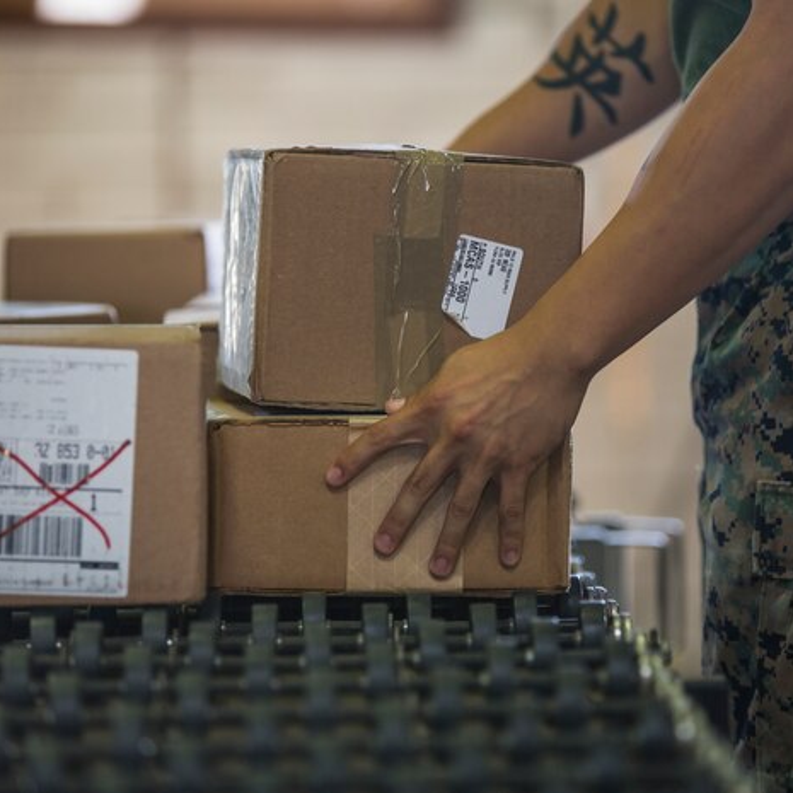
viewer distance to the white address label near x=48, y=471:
1.35 metres.
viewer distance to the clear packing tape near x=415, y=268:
1.45 metres.
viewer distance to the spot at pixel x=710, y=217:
1.44 metres.
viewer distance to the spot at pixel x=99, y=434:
1.36 metres.
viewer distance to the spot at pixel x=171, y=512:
1.36 metres.
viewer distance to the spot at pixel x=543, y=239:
1.47 metres.
